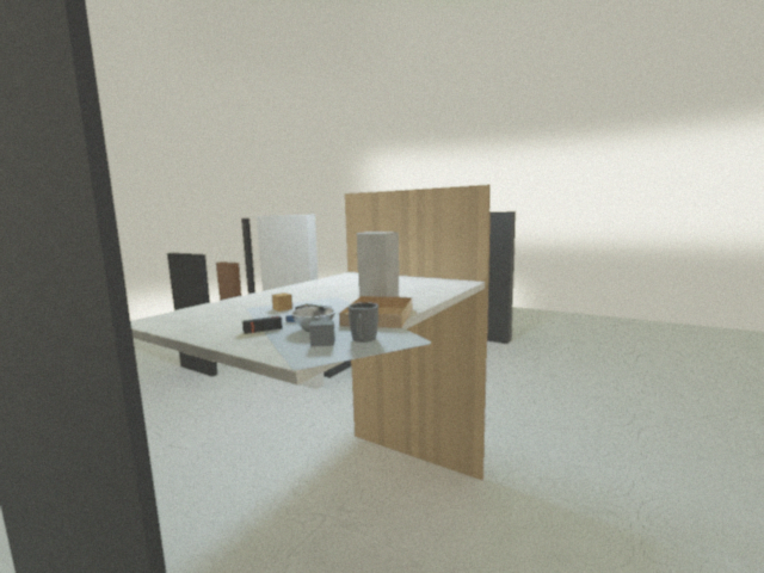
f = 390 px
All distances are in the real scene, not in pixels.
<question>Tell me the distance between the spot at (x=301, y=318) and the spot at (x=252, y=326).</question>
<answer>Around 13.9 cm.</answer>
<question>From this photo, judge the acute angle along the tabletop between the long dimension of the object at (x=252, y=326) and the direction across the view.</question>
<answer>Around 26 deg.</answer>
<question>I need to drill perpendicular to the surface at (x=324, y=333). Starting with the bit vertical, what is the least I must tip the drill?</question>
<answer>Around 90 deg.</answer>
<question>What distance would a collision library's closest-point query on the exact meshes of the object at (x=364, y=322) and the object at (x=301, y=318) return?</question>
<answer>Around 6.8 cm.</answer>
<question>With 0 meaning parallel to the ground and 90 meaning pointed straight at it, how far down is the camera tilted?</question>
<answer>Around 10 deg.</answer>
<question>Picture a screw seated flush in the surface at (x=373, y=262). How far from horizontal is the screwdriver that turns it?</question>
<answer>Around 0 deg.</answer>
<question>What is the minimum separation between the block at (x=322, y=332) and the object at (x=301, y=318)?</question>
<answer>Around 4.5 cm.</answer>
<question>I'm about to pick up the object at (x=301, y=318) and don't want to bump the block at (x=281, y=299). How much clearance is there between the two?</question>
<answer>Around 19.6 cm.</answer>
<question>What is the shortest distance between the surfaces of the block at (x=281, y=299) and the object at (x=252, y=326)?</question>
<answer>Around 17.8 cm.</answer>
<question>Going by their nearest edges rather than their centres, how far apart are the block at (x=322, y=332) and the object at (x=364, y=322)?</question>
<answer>Around 3.4 cm.</answer>
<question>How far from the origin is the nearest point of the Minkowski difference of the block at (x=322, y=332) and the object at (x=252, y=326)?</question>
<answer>Around 15.0 cm.</answer>
